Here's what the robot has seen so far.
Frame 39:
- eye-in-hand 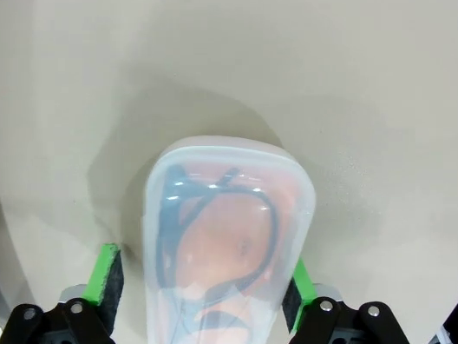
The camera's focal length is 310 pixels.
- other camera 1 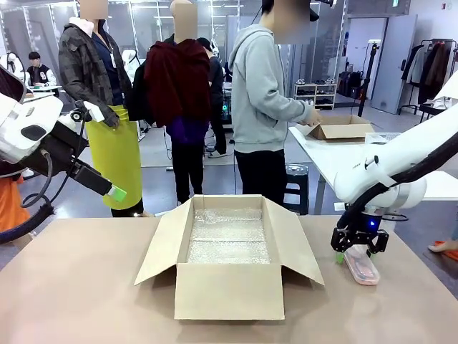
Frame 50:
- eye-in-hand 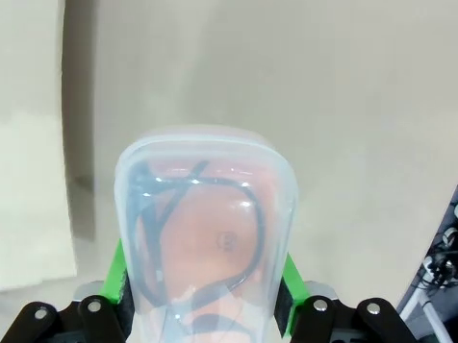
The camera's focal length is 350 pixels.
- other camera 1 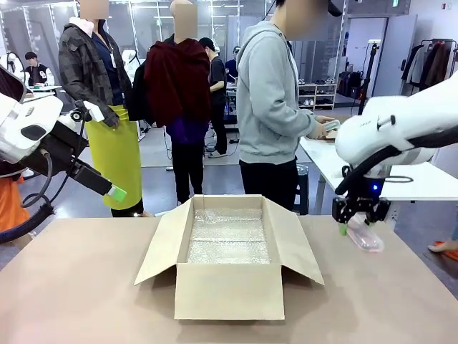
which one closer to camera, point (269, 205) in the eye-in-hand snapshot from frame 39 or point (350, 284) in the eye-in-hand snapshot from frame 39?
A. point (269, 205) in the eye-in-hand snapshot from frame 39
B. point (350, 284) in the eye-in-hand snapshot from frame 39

A

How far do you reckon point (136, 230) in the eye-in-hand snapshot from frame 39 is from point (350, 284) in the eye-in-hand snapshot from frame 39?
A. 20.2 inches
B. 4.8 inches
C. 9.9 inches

B

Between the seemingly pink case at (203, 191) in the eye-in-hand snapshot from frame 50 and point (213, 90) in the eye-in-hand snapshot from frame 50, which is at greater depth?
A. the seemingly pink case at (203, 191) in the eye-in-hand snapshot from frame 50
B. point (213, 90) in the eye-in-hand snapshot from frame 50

B

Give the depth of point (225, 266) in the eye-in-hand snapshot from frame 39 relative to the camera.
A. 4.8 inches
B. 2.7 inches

A

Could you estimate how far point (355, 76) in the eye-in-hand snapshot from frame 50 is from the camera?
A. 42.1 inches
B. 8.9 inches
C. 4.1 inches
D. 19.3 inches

B

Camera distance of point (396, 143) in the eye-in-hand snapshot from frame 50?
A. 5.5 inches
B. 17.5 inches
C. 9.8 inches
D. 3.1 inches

C

